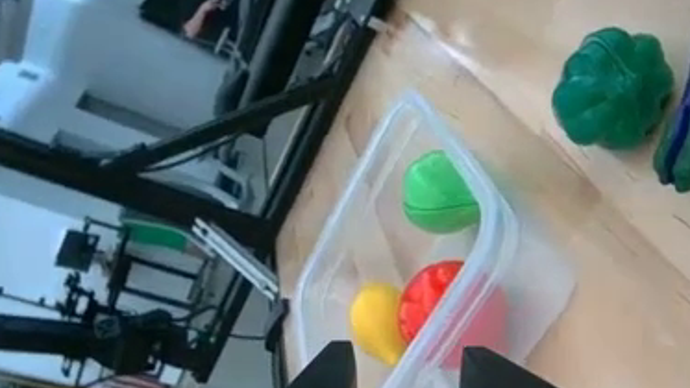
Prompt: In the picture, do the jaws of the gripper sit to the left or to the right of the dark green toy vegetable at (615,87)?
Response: left

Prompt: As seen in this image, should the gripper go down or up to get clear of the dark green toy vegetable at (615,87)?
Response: down

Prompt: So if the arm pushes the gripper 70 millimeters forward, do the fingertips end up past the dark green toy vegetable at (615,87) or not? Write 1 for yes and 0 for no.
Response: 0

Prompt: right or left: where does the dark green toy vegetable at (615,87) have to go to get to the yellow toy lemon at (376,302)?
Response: left

